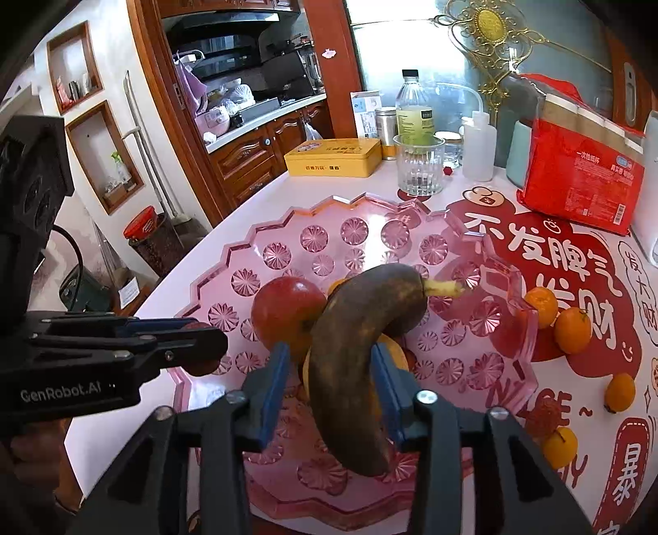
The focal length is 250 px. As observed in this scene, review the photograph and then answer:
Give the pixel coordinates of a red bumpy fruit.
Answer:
(545, 416)

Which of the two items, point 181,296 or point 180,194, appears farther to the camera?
point 180,194

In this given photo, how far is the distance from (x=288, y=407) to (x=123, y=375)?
0.141 meters

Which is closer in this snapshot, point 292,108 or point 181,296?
point 181,296

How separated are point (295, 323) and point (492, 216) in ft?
1.047

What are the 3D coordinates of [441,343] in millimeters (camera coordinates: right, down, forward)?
(90, 48, 187)

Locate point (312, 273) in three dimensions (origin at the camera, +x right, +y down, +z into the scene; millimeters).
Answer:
(-18, -11, 260)

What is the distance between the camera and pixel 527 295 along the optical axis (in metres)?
0.185

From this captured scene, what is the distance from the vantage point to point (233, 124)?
1.107m

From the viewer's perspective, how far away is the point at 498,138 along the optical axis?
388 mm

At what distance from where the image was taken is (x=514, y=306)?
0.141 m

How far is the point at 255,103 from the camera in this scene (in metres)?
1.213

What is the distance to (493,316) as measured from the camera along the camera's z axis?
0.514 feet

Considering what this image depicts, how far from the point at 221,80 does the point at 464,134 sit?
6.081ft

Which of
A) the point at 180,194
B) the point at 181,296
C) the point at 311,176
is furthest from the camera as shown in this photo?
the point at 180,194

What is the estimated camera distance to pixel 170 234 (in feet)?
3.552

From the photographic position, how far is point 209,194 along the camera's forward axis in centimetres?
102.9

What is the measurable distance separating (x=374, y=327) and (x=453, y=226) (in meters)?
0.137
